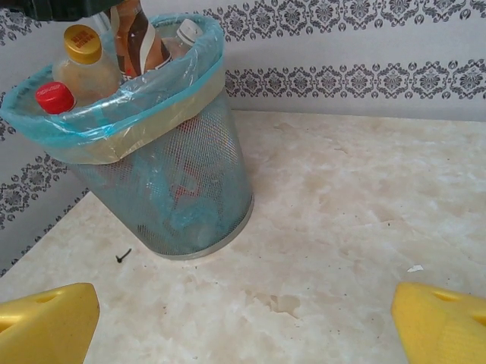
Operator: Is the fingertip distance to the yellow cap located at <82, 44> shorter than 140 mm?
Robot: no
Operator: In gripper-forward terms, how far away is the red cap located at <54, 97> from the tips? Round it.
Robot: Ignoring sideways offset, the red cap located at <54, 97> is ahead of the fingertips along the tool axis by 22 cm.
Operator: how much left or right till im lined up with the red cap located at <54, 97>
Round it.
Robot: Measured left/right from the fingertips, the red cap located at <54, 97> sits 18 cm to the left.
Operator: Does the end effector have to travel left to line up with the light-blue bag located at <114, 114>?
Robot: yes
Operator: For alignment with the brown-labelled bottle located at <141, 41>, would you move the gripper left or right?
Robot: Relative to the end effector, the brown-labelled bottle located at <141, 41> falls on the left.
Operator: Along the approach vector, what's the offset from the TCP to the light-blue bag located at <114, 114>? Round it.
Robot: The fingertips would draw level with the light-blue bag located at <114, 114> after a forward move of 20 cm.
